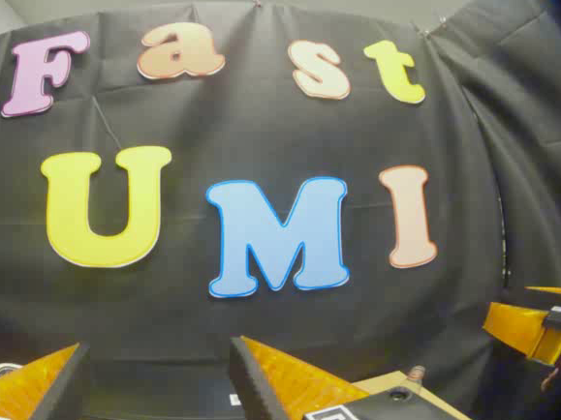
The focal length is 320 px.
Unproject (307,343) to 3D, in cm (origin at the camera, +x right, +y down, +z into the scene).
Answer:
(9.8, 37.8, 73.9)

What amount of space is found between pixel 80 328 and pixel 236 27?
1086 millimetres

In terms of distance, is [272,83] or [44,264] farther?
[272,83]

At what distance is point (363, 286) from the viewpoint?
78.7 centimetres

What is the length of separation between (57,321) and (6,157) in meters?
0.542

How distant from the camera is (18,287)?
0.546 meters

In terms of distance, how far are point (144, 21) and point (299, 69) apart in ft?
1.721

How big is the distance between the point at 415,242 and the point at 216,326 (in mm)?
593

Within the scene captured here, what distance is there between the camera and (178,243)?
69.4cm

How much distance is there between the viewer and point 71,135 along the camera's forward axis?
0.647m

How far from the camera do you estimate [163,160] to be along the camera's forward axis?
2.300ft

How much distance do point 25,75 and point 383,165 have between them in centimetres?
112.5

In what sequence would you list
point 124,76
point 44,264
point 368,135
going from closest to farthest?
1. point 44,264
2. point 124,76
3. point 368,135

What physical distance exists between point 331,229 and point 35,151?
0.818 meters

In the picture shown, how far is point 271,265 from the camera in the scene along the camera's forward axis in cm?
74.4

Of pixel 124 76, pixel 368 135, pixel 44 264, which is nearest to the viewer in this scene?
pixel 44 264

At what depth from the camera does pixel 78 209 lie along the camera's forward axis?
2.054ft

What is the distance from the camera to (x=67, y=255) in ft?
1.973

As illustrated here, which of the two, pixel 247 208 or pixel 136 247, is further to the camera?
pixel 247 208

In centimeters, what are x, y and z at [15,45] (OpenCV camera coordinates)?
(-82.6, -67.8, 62.5)

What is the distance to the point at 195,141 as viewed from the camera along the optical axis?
2.426 ft

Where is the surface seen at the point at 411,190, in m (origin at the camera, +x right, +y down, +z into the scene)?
(0.392, -0.060, 0.851)
